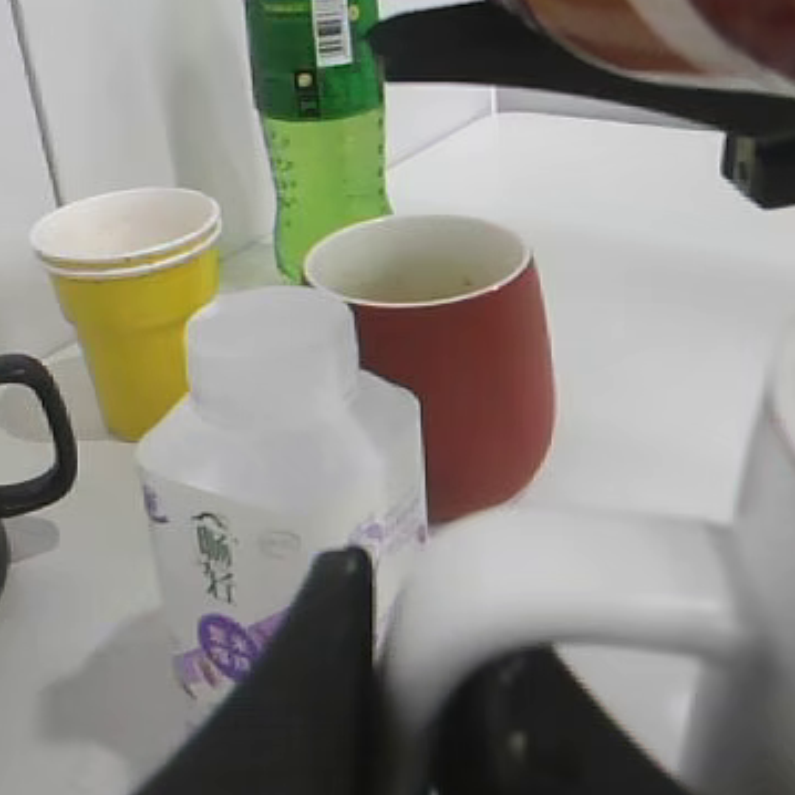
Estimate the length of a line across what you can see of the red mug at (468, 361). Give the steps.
True size ≈ 10.8 cm
Opposite edges: (393, 216), (530, 482)
Size in the image = √((530 − 393)² + (482 − 216)²) = 299 px
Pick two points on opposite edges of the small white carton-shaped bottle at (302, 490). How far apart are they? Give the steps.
True size ≈ 6.5 cm
Opposite edges: (146, 518), (421, 470)
Size in the image = √((421 − 146)² + (518 − 470)²) = 279 px
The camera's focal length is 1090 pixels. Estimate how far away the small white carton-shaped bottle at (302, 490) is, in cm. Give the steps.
Depth = focal length × true size / size in the image = 1090 × 6.5 / 279 = 25.4 cm
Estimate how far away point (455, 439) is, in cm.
35.1
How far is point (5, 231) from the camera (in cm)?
48.0
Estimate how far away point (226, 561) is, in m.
0.246
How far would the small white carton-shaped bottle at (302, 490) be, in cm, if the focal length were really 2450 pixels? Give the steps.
Depth = focal length × true size / size in the image = 2450 × 6.5 / 279 = 57.1 cm
